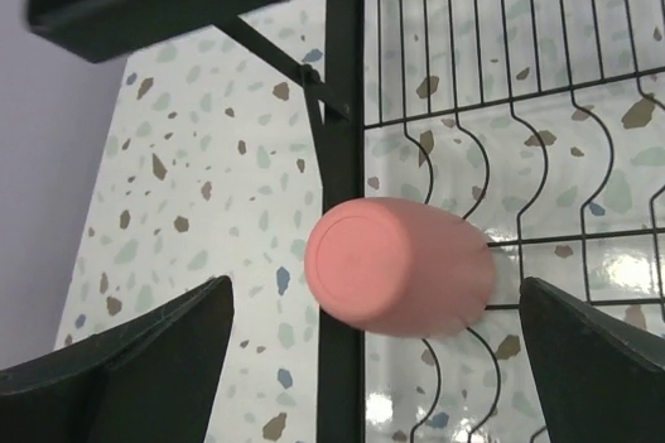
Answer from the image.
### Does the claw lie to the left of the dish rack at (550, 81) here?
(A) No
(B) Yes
B

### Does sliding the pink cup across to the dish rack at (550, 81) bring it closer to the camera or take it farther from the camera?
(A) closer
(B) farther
B

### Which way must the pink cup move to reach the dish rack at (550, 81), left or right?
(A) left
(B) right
B

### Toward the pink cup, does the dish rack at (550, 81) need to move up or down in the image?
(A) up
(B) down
B

